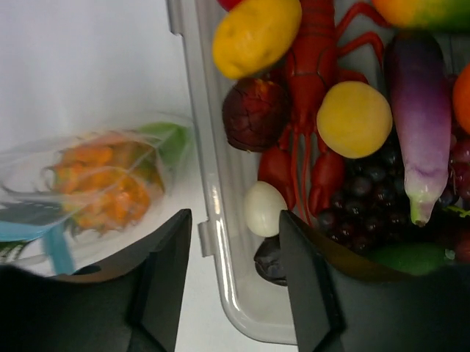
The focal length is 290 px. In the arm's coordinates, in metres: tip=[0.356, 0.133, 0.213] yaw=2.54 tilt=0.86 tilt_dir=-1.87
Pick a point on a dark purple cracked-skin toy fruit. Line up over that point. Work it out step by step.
Dark purple cracked-skin toy fruit: pixel (257, 104)
Where the gripper would land: (288, 187)
Error right in the picture ~ -0.018 m
Error up in the picture ~ 0.079 m
Picture right, in the arm's axes = (cos(yaw), sin(yaw)) = (cos(2.54), sin(2.54)) = (-0.824, 0.566)
Picture up, in the arm's axes = (-sin(yaw), cos(yaw)) = (-0.566, -0.824)
Move = error right * picture right + error up * picture up = -0.018 * (-0.824, 0.566) + 0.079 * (-0.566, -0.824) = (-0.030, -0.075) m
New position = tip + move = (0.356, 0.133) + (-0.030, -0.075) = (0.326, 0.058) m
Distance to move = sqrt((-0.030)**2 + (-0.075)**2) = 0.081 m
Already lined up (within 0.02 m)? 0.081 >= 0.02, so no
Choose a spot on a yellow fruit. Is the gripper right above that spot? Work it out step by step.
Yellow fruit: pixel (355, 121)
Where the gripper would land: (288, 187)
Error right in the picture ~ 0.064 m
Error up in the picture ~ 0.061 m
Picture right, in the arm's axes = (cos(yaw), sin(yaw)) = (cos(2.54), sin(2.54)) = (-0.824, 0.566)
Picture up, in the arm's axes = (-sin(yaw), cos(yaw)) = (-0.566, -0.824)
Move = error right * picture right + error up * picture up = 0.064 * (-0.824, 0.566) + 0.061 * (-0.566, -0.824) = (-0.087, -0.014) m
New position = tip + move = (0.356, 0.133) + (-0.087, -0.014) = (0.269, 0.119) m
Distance to move = sqrt((-0.087)**2 + (-0.014)**2) = 0.088 m
Lined up (within 0.02 m)? 0.088 >= 0.02, so no
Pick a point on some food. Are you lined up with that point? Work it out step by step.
Food: pixel (413, 66)
Where the gripper would land: (288, 187)
Error right in the picture ~ 0.109 m
Error up in the picture ~ 0.106 m
Picture right, in the arm's axes = (cos(yaw), sin(yaw)) = (cos(2.54), sin(2.54)) = (-0.824, 0.566)
Picture up, in the arm's axes = (-sin(yaw), cos(yaw)) = (-0.566, -0.824)
Move = error right * picture right + error up * picture up = 0.109 * (-0.824, 0.566) + 0.106 * (-0.566, -0.824) = (-0.150, -0.026) m
New position = tip + move = (0.356, 0.133) + (-0.150, -0.026) = (0.206, 0.107) m
Distance to move = sqrt((-0.150)**2 + (-0.026)**2) = 0.152 m
Lined up (within 0.02 m)? 0.152 >= 0.02, so no
